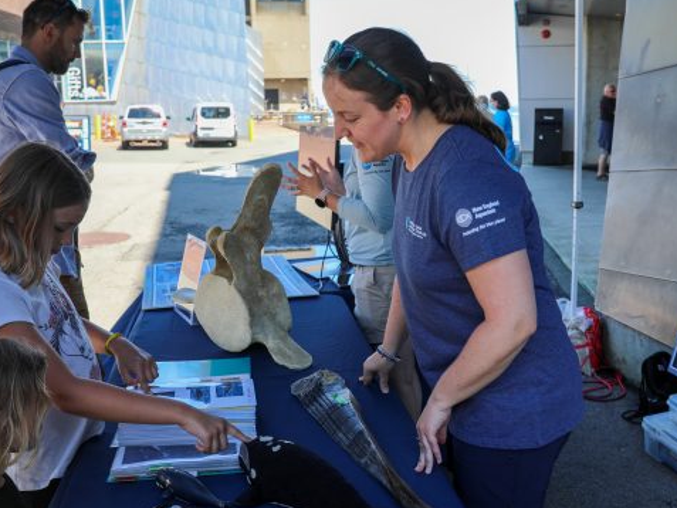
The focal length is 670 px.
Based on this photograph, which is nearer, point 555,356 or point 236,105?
point 555,356

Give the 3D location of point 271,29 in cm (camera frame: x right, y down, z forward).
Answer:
(-592, -2007, 5887)

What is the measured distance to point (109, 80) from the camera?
28.8 m

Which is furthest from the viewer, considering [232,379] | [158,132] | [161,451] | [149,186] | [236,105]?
[236,105]

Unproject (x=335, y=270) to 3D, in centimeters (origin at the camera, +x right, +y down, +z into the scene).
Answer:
(-1, 8, 333)

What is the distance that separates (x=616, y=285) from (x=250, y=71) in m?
36.0

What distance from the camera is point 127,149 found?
21547 mm

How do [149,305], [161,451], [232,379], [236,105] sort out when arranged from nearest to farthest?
[161,451] < [232,379] < [149,305] < [236,105]

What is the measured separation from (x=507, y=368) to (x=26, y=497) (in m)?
1.12

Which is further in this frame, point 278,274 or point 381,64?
point 278,274

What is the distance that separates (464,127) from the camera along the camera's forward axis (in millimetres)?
1417

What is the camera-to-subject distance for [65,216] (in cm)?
156

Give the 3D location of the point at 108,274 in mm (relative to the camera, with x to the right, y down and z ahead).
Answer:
(-2247, 199, 6553)

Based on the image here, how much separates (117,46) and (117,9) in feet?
5.02

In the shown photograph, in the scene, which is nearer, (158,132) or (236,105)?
(158,132)

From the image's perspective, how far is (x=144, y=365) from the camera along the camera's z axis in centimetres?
181

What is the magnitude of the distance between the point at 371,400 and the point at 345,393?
97 millimetres

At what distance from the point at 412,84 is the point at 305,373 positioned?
97 cm

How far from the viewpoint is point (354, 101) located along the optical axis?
56.3 inches

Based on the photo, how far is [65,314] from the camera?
1.70 metres

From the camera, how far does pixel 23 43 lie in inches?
115

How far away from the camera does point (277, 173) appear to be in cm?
227

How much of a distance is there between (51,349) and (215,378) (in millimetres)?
565
